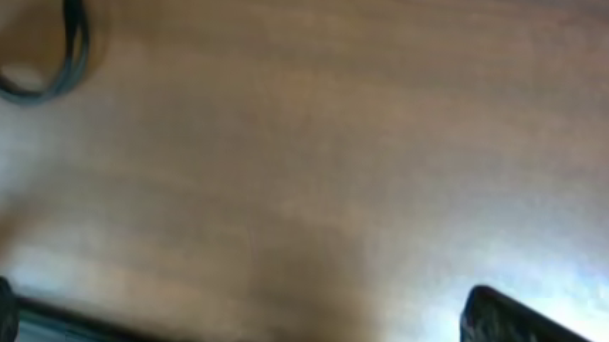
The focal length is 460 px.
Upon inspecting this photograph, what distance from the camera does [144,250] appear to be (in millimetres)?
405

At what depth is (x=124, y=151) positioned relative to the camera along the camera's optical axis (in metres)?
0.392

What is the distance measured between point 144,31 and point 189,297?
0.775 ft

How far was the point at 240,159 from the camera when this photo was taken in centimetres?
38.3

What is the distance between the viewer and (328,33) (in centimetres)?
36.0

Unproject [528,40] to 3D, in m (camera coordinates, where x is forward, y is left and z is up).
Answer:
(0.348, -0.160, 0.095)

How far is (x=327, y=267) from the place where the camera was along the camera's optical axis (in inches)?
15.35

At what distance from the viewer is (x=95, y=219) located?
40.5cm

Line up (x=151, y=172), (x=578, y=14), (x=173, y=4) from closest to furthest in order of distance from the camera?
(x=578, y=14) < (x=173, y=4) < (x=151, y=172)

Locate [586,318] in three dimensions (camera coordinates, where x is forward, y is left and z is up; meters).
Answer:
(0.375, -0.206, -0.108)

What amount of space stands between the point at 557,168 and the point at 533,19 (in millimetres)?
109

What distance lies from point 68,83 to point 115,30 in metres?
0.066

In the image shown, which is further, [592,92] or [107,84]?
[107,84]

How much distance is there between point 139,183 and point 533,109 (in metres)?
0.318

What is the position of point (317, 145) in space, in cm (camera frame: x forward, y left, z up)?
(37.5, -0.9, 2.1)

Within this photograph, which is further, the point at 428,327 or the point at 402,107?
the point at 428,327

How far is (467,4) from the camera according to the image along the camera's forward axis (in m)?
0.348

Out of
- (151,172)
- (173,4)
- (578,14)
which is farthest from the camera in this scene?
(151,172)

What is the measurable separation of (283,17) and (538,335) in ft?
1.061

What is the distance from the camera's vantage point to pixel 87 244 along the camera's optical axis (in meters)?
0.410

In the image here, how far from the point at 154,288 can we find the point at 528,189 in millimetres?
317

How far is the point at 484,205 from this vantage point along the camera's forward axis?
0.370 meters

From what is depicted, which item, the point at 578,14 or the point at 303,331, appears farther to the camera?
the point at 303,331
